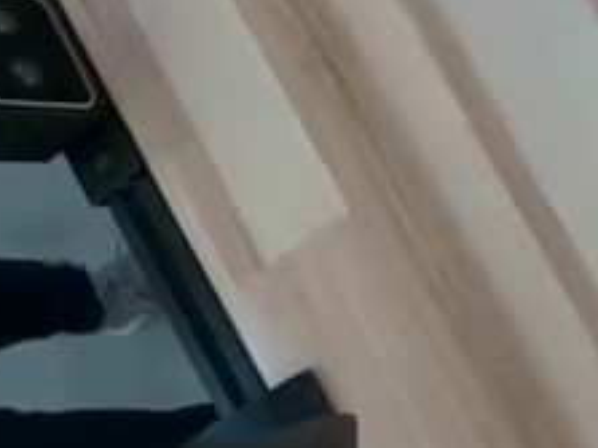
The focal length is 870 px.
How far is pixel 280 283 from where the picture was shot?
0.887 feet

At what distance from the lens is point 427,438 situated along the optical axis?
248 mm

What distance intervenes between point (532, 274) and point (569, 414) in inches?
1.56

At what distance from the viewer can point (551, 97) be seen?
0.226 metres

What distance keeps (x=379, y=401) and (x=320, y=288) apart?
0.125 ft

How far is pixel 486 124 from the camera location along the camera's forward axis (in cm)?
23.5

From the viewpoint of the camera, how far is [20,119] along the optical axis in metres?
0.265

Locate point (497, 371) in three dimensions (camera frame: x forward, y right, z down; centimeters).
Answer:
(23.7, 5.6, 4.1)

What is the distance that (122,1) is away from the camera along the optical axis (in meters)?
0.295

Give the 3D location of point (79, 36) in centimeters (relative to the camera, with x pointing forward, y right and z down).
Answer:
(30.5, -7.0, -6.0)

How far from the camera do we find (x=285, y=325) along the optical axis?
270 millimetres

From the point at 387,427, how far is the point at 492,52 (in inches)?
4.39

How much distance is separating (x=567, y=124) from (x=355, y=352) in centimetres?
9.1

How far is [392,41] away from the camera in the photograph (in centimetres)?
24.8

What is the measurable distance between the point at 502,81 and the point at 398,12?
0.037 meters

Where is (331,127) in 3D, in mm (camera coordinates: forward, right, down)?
(259, 10, -28)

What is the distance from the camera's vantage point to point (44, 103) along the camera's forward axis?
0.886 ft
